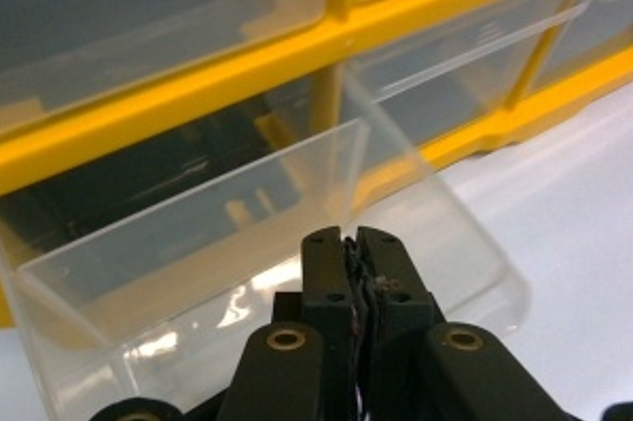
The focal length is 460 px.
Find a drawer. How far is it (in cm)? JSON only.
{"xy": [140, 297], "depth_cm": 16.7}
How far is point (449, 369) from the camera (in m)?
0.07
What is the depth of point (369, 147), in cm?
15.7
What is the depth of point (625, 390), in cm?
20.7
